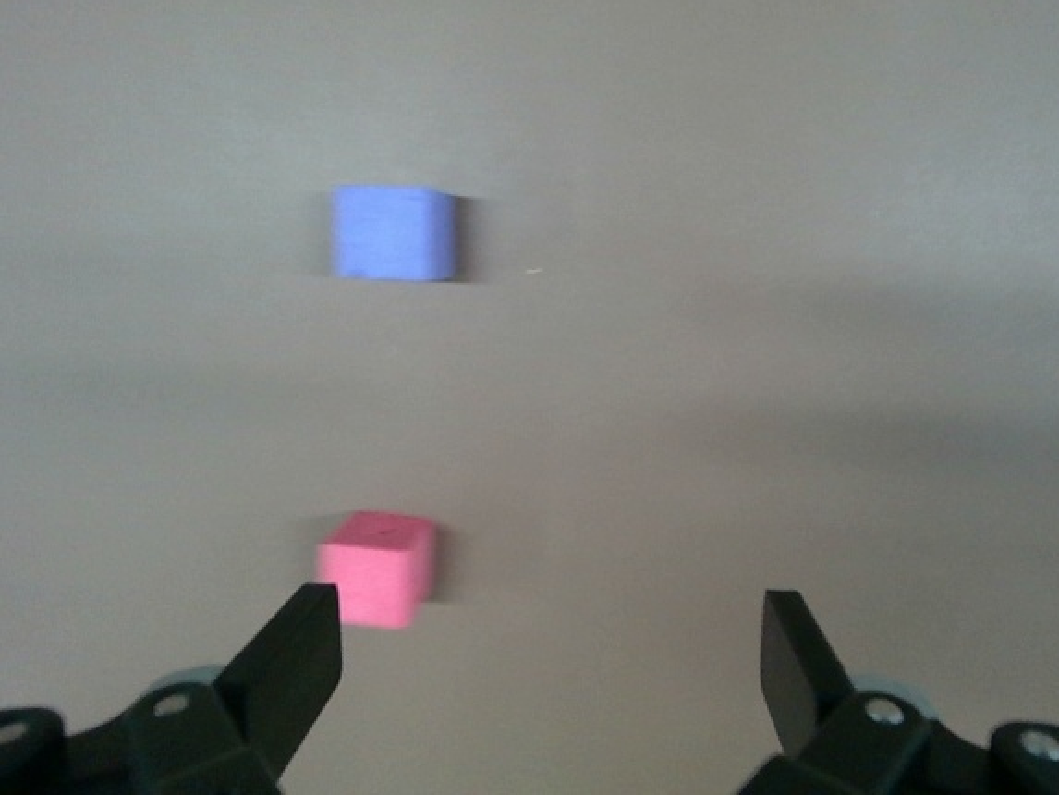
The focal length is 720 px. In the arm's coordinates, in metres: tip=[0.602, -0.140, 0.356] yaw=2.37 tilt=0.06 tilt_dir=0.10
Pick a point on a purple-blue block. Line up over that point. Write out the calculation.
Purple-blue block: at (392, 232)
Going straight down, the gripper lands at: (602, 378)
Offset right in the image ≈ -0.129 m
Offset up in the image ≈ 0.106 m
Image right, in the arm's axes = (cos(yaw), sin(yaw)) = (cos(2.37), sin(2.37)) = (-0.717, 0.697)
Image up, in the arm's axes = (-sin(yaw), cos(yaw)) = (-0.697, -0.717)
Move = offset right × image right + offset up × image up = -0.129 × (-0.717, 0.697) + 0.106 × (-0.697, -0.717) = (0.019, -0.166) m
New position = tip + move = (0.602, -0.140) + (0.019, -0.166) = (0.621, -0.306) m
Length of the move = √(0.019² + (-0.166)²) = 0.167 m
Already lined up (within 0.02 m)? 0.167 ≥ 0.02, so no
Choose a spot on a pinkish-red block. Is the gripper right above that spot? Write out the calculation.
Pinkish-red block: at (376, 559)
Going straight down, the gripper lands at: (602, 378)
Offset right in the image ≈ -0.156 m
Offset up in the image ≈ -0.115 m
Image right, in the arm's axes = (cos(yaw), sin(yaw)) = (cos(2.37), sin(2.37)) = (-0.717, 0.697)
Image up, in the arm's axes = (-sin(yaw), cos(yaw)) = (-0.697, -0.717)
Move = offset right × image right + offset up × image up = -0.156 × (-0.717, 0.697) + (-0.115) × (-0.697, -0.717) = (0.192, -0.026) m
New position = tip + move = (0.602, -0.140) + (0.192, -0.026) = (0.794, -0.166) m
Length of the move = √(0.192² + (-0.026)²) = 0.194 m
Lined up (within 0.02 m)? 0.194 ≥ 0.02, so no
